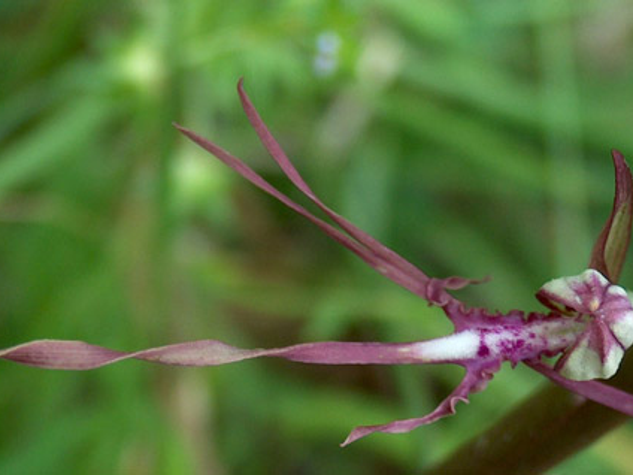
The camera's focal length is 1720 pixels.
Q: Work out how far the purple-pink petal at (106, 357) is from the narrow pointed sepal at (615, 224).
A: Roughly 4.6 centimetres
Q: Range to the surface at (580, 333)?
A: Roughly 15.1 centimetres
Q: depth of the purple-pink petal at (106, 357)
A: Roughly 14.7 centimetres
